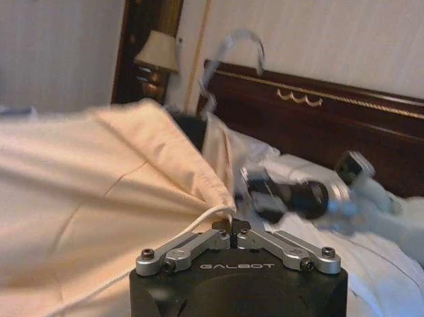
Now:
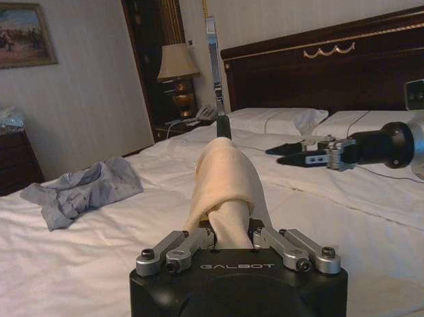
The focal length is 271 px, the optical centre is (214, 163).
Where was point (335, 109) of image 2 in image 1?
[286, 151]
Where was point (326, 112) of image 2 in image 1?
[278, 151]
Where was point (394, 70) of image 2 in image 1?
[344, 137]
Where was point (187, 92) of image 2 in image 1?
[159, 85]
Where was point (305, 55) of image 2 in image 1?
[278, 94]
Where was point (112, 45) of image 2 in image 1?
[103, 9]
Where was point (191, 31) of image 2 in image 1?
[185, 30]
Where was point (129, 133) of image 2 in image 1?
[84, 102]
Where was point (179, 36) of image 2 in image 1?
[172, 29]
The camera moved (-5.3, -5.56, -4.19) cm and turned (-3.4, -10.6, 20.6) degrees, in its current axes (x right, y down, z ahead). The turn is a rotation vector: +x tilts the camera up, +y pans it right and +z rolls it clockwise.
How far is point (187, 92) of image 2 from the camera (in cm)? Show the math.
In image 1: (159, 85)
Lens distortion: small
Corrected for the turn = (159, 85) rotated by (3.4, 10.6, -20.6) degrees = (182, 86)
Disparity in y = 86 - 92 = -6 px, too small to triangulate
Depth ≈ 276.7 cm
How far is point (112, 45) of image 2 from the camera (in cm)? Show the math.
In image 1: (103, 9)
Lens distortion: small
Corrected for the turn = (103, 9) rotated by (3.4, 10.6, -20.6) degrees = (108, 38)
Disparity in y = 38 - 45 = -7 px, too small to triangulate
Depth ≈ 347.3 cm
